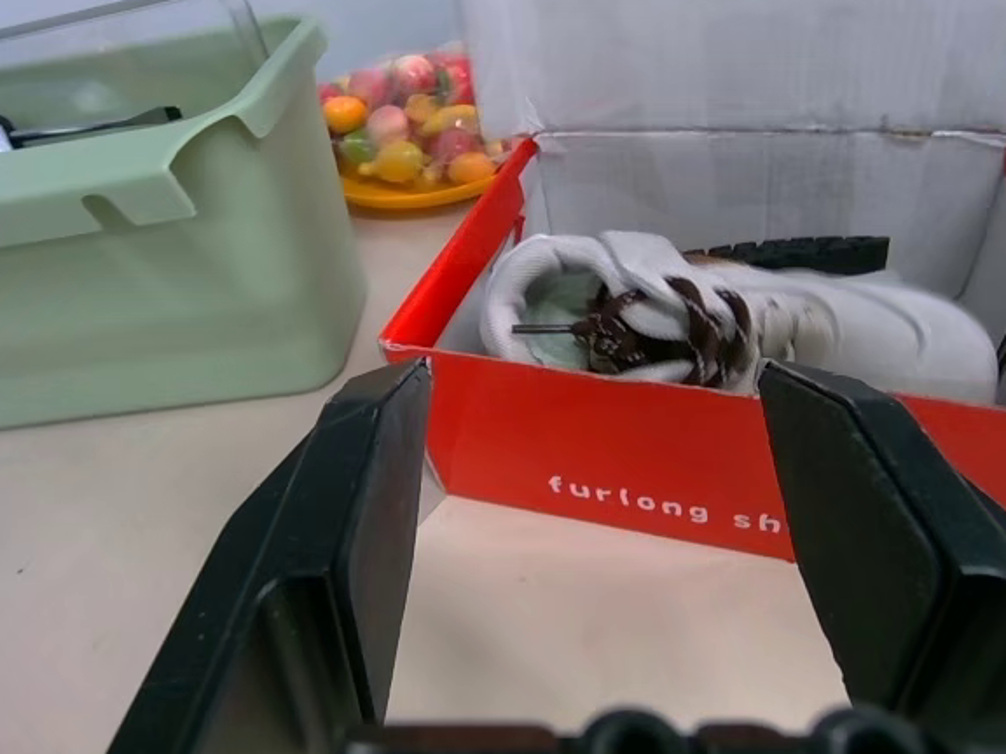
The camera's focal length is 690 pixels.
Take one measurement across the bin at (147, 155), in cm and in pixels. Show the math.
True size ≈ 19.3 cm
Opposite edges: (129, 0), (178, 407)
Size in the image = √((178 − 129)² + (407 − 0)²) = 410 px
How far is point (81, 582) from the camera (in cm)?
26.8
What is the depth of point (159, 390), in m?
0.319
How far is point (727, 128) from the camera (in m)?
0.288
